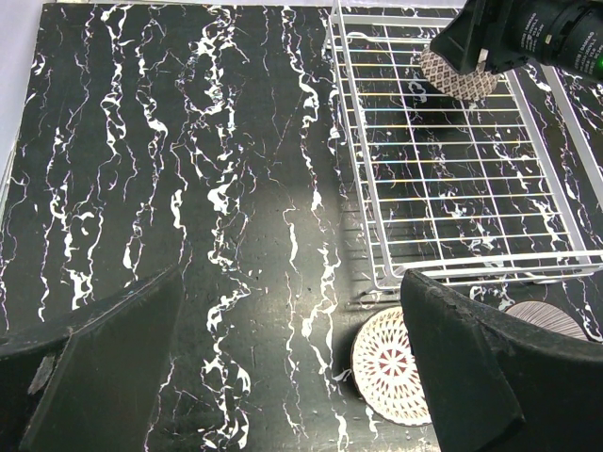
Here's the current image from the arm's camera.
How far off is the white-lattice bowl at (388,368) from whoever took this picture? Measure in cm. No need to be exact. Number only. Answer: 40
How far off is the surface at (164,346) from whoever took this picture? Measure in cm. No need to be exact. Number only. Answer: 13
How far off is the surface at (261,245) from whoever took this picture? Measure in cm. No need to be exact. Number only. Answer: 46
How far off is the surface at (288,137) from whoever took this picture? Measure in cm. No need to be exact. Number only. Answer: 51
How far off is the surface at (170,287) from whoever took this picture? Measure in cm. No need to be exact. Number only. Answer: 13
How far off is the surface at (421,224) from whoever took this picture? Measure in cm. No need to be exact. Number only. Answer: 48
